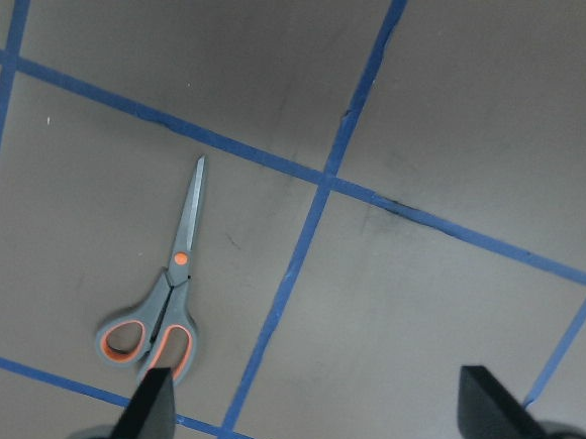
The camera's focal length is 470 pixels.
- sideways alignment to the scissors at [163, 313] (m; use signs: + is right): -0.103
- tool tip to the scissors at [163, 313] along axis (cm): 21.3
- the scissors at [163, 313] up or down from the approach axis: down
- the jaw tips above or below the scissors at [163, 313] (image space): below
